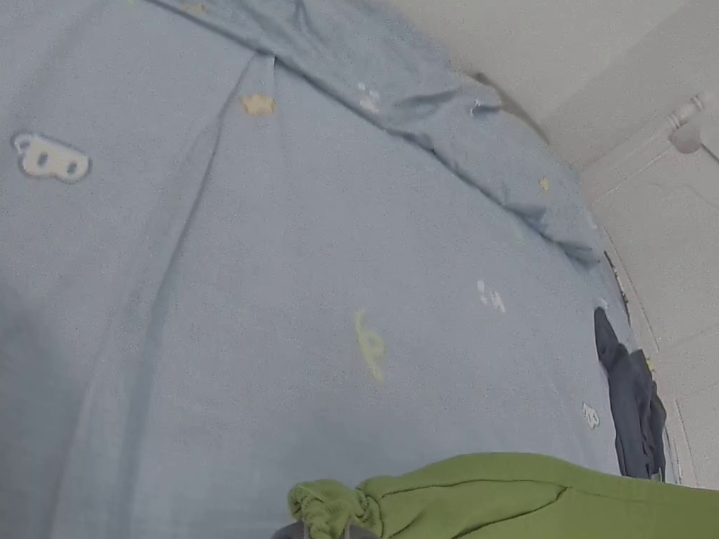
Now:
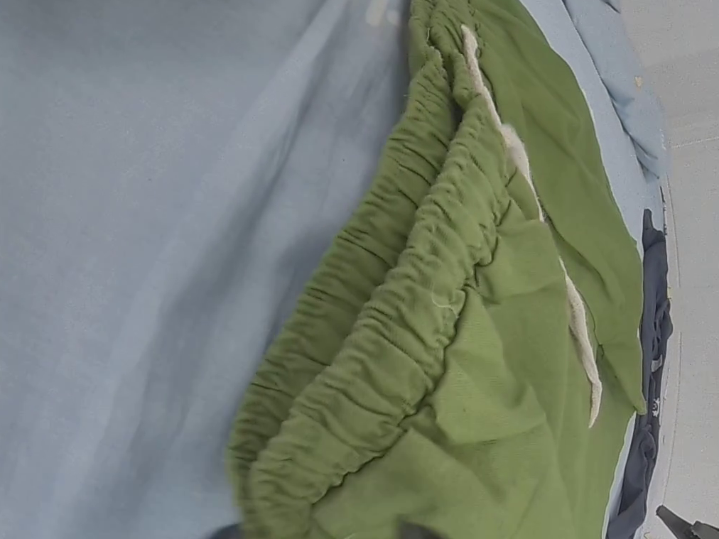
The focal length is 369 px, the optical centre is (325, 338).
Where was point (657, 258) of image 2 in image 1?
[626, 372]
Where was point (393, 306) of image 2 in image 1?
moved
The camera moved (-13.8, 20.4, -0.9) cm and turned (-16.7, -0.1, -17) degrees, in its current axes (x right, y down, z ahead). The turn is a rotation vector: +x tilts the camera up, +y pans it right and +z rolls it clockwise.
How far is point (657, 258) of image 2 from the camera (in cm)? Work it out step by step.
Same point in image 1: (626, 372)
Lens distortion: too large to triangulate
Estimated depth ≈ 52.7 cm
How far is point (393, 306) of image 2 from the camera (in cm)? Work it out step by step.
Same point in image 1: it moved, so can't triangulate
Estimated depth ≈ 8.3 cm
